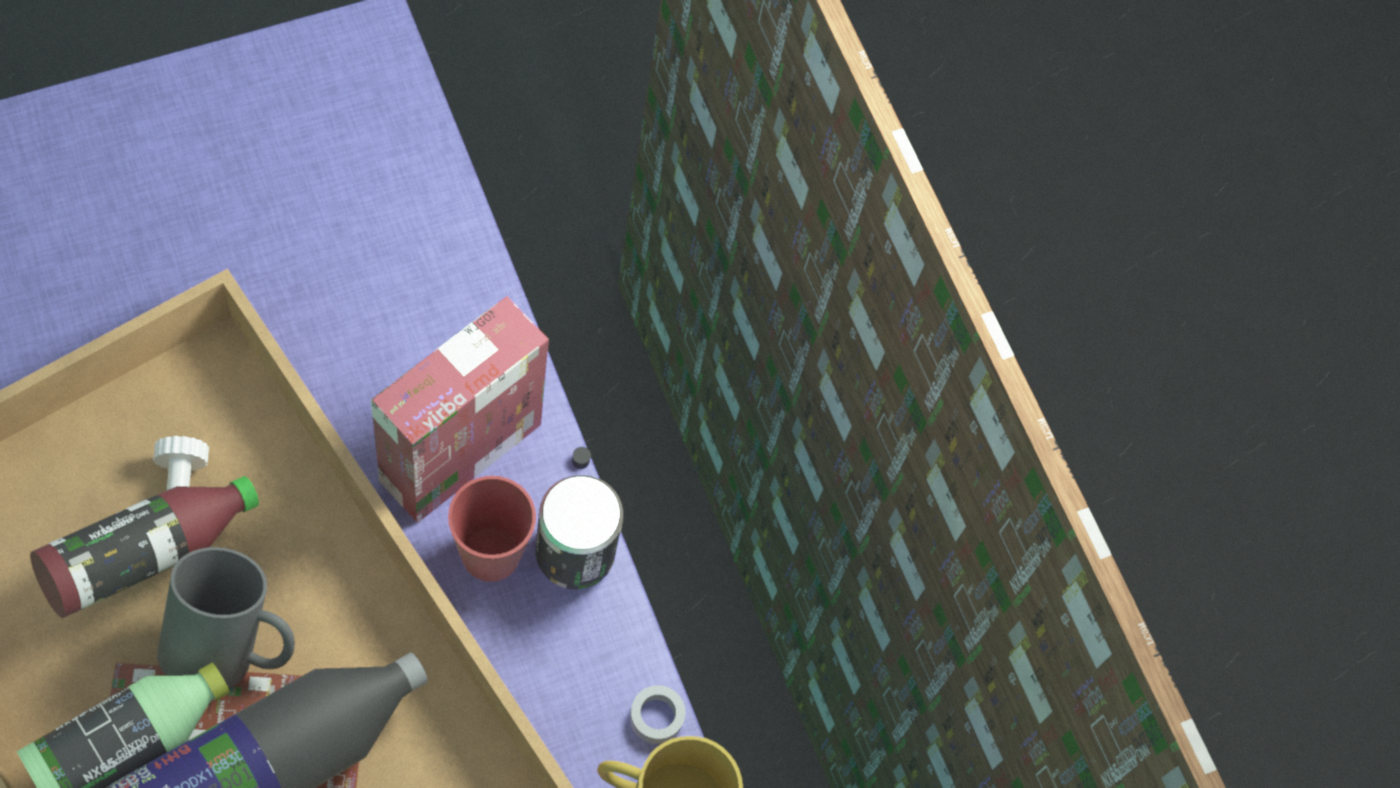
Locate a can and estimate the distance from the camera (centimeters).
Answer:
(578, 531), 181.5 centimeters

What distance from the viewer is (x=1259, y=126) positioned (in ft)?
10.773

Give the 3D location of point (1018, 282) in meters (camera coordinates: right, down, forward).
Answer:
(0.480, -0.168, 3.129)

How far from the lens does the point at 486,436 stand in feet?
6.132

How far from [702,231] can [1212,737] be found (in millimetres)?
1040

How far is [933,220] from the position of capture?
1825 millimetres

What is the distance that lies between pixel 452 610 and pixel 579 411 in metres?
1.173

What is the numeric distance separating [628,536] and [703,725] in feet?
0.940

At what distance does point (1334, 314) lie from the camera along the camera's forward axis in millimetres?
3164

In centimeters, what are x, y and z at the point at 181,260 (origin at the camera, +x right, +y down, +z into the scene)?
(-49.9, -12.8, 199.7)

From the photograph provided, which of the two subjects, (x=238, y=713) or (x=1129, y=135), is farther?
(x=1129, y=135)

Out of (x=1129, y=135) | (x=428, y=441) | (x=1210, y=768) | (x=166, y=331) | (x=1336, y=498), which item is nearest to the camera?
(x=1210, y=768)

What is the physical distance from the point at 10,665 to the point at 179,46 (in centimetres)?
153.0

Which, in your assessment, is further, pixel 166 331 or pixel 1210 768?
pixel 166 331

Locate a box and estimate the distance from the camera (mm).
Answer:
[460, 408], 1756 mm

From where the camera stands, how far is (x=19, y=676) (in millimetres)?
1822

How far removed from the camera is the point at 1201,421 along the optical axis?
3.069m

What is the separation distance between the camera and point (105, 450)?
1.911 metres

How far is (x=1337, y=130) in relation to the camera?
329.6cm
